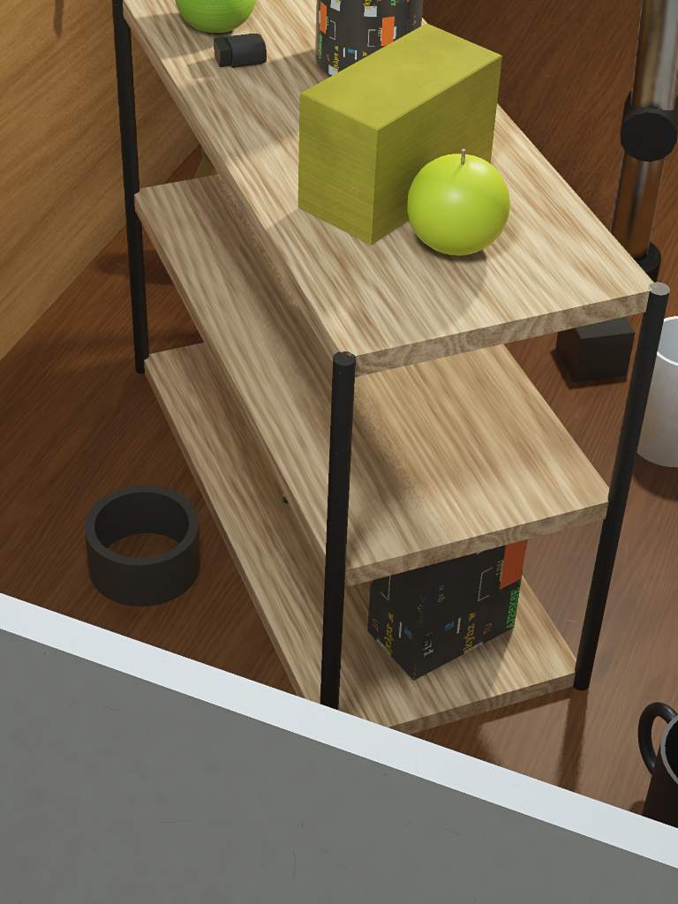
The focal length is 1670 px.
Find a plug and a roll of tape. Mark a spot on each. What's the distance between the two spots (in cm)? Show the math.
Plug: pixel (240, 50), depth: about 122.0 cm
Roll of tape: pixel (139, 519), depth: about 139.6 cm
Offset in the image plane: about 36.3 cm
Depth offset = 139.6 - 122.0 = 17.6 cm
Distance = sqrt(offset in the image plane^2 + depth offset^2) = sqrt(36.3^2 + 17.6^2) = 40.3 cm
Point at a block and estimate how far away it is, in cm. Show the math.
Pixel: (393, 127)
Edge pixels: (298, 194), (501, 59)
Size in the image = sqrt((501 - 298)^2 + (194 - 59)^2) = 244 px
True size: about 15.8 cm
Depth = focal length * true size / size in the image = 1670 * 15.8 / 244 = 108.1 cm
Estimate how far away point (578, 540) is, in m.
1.418
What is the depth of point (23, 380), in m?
1.552
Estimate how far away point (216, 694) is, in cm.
77.6
